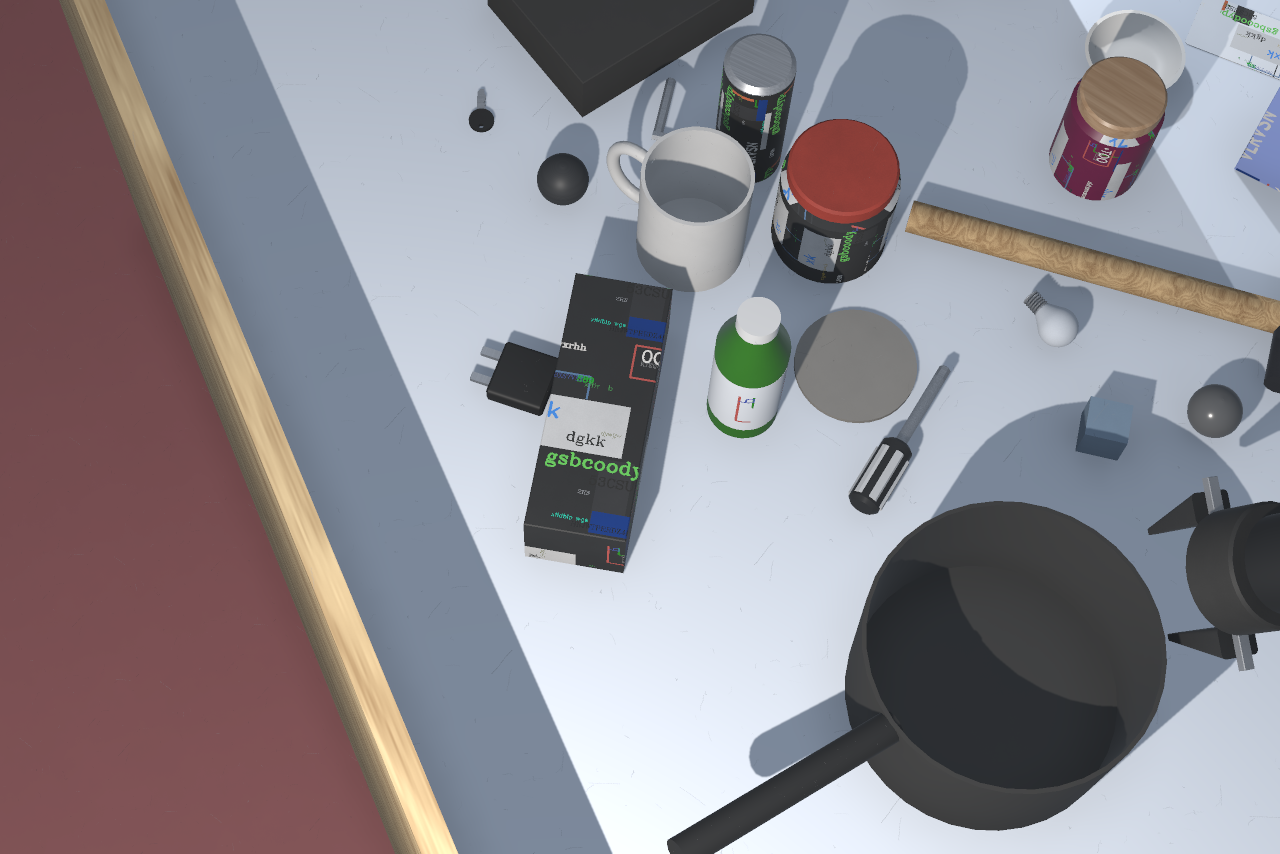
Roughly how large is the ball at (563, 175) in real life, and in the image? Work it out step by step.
Physical span ≈ 3.8 cm
Opposite edges: (563, 153), (563, 204)
Span in the image = 204 - 153 = 51 px
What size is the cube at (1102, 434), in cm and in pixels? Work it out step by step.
Physical span ≈ 4.1 cm
Opposite edges: (1098, 455), (1110, 400)
Span in the image = sqrt((1110 - 1098)^2 + (455 - 400)^2) = 56 px
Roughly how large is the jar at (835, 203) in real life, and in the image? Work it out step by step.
Physical span ≈ 12.6 cm
Opposite edges: (820, 282), (852, 120)
Span in the image = sqrt((852 - 820)^2 + (282 - 120)^2) = 165 px
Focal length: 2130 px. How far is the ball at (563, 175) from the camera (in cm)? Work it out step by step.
Depth = focal length * physical span / span in the image = 2130 * 3.8 / 51 = 158.7 cm
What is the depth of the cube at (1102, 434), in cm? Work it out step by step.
Depth = focal length * physical span / span in the image = 2130 * 4.1 / 56 = 155.9 cm
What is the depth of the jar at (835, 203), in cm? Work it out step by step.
Depth = focal length * physical span / span in the image = 2130 * 12.6 / 165 = 162.7 cm
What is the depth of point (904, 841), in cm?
145.3
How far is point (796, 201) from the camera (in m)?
1.547
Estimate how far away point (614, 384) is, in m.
1.512
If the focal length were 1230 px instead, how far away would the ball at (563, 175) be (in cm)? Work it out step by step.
Depth = focal length * physical span / span in the image = 1230 * 3.8 / 51 = 91.6 cm
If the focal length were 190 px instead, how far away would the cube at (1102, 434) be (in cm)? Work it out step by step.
Depth = focal length * physical span / span in the image = 190 * 4.1 / 56 = 13.9 cm
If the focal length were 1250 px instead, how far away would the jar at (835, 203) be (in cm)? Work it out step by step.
Depth = focal length * physical span / span in the image = 1250 * 12.6 / 165 = 95.5 cm
